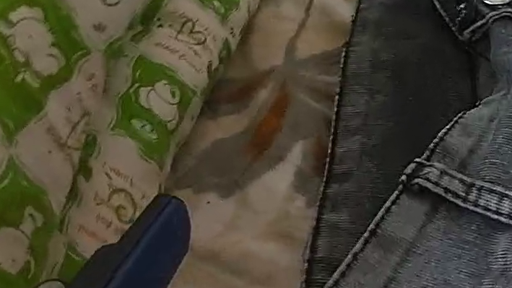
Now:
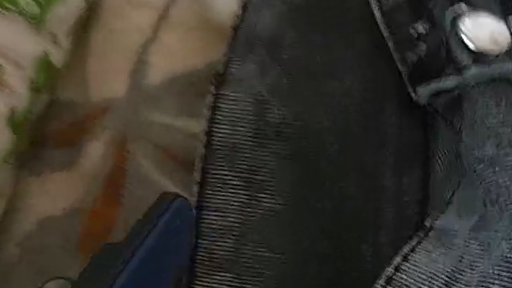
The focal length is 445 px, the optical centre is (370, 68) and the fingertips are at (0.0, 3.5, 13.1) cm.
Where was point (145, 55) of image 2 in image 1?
[293, 43]
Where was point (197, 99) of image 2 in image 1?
[330, 65]
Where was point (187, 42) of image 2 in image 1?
[320, 36]
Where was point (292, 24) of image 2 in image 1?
[389, 13]
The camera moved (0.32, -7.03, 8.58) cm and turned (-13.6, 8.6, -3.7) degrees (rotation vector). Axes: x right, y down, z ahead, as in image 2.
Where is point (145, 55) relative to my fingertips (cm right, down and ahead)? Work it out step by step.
In image 1: (293, 43)
Lens distortion: large, but it mostly cancels out here
Corrected for the turn = (293, 43) rotated by (13.6, -8.6, 3.7) degrees = (222, -78)
Parallax in y = -78 - 55 = -133 px
Pixels from centre = -78 - 68 = -146 px
Depth = (focal length * move down - pixels from centre * move ahead) / parallax = (445 * (-7.03) - (-146) * 8.58) / (-133) = (-3128.35 - (-1252.68)) / (-133) = -1875.67 / (-133) = 14.1 cm
Right of the camera ≈ -7.9 cm
Down from the camera ≈ -0.4 cm
Offset = (right, down, depth) - fingertips = (-7.9, -0.4, 14.1) - (0.0, 3.5, 13.1) = (-7.9, -3.9, 1.0) cm
Is that point where the fingertips would close? no
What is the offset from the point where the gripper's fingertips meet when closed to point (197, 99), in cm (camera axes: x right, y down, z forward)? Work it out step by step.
In image 1: (330, 65)
Lens distortion: small
Corrected for the turn = (330, 65) rotated by (13.6, -8.6, 3.7) degrees = (262, -49)
Parallax in y = -49 - 99 = -148 px
Pixels from centre = -49 - 68 = -117 px
Depth = (focal length * move down - pixels from centre * move ahead) / parallax = (445 * (-7.03) - (-117) * 8.58) / (-148) = (-3128.35 - (-1003.86)) / (-148) = -2124.49 / (-148) = 14.4 cm
Right of the camera ≈ -5.9 cm
Down from the camera ≈ 1.0 cm
Offset = (right, down, depth) - fingertips = (-5.9, 1.0, 14.4) - (0.0, 3.5, 13.1) = (-5.9, -2.5, 1.3) cm
Is that point where the fingertips would close? no
